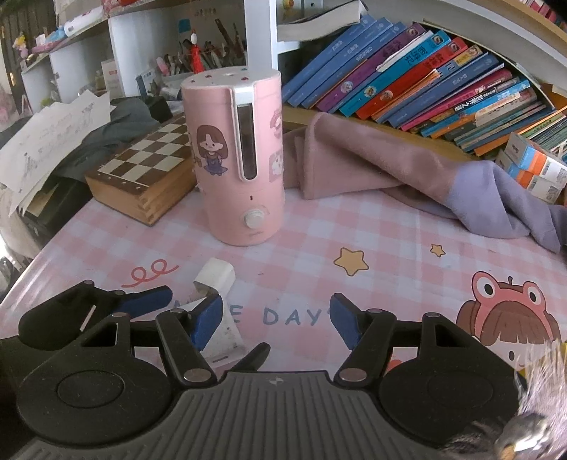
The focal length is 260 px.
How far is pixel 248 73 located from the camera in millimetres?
182

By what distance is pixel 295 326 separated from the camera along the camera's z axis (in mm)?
214

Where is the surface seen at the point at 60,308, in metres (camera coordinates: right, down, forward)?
(-0.138, 0.047, 0.125)

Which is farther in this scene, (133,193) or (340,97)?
(340,97)

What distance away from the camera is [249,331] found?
211mm

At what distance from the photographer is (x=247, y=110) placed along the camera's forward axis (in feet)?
0.558

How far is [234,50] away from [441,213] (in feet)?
1.806

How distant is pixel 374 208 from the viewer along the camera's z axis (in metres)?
0.312

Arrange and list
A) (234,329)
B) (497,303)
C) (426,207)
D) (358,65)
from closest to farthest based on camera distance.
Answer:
(234,329)
(497,303)
(426,207)
(358,65)

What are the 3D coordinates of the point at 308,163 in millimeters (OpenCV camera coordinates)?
(40, -87, 308)

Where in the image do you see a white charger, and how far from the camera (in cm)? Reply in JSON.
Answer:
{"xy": [214, 278], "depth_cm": 21.7}

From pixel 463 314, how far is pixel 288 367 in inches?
7.14

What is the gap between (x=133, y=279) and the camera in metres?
0.246

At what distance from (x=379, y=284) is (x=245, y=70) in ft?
0.753

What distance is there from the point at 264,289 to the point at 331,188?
6.15 inches

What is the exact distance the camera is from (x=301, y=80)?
1.320ft

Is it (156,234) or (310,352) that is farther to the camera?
(156,234)

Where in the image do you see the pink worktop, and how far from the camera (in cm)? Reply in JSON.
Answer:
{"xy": [390, 241], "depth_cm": 27.5}

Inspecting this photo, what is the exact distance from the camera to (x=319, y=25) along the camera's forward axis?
0.940 feet
